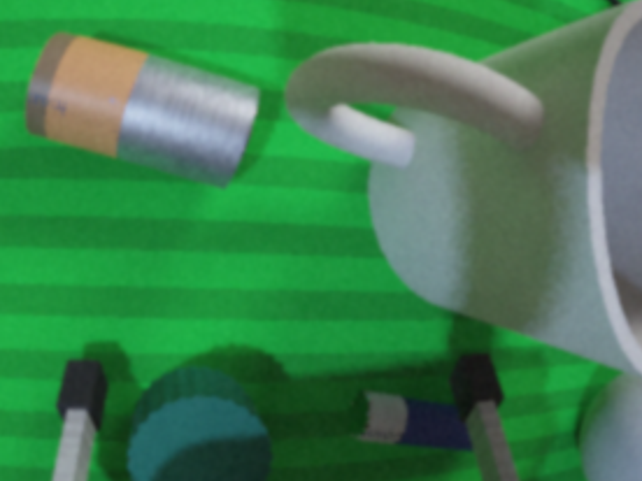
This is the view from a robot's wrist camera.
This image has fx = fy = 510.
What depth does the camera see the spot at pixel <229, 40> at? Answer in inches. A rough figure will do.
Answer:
5 in
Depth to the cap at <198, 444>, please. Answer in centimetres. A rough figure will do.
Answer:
11 cm
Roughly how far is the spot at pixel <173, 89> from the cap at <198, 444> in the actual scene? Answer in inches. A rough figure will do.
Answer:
3 in
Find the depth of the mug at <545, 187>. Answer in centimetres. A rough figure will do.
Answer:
8 cm
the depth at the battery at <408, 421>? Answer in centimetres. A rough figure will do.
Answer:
14 cm
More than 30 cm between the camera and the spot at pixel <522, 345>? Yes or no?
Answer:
No
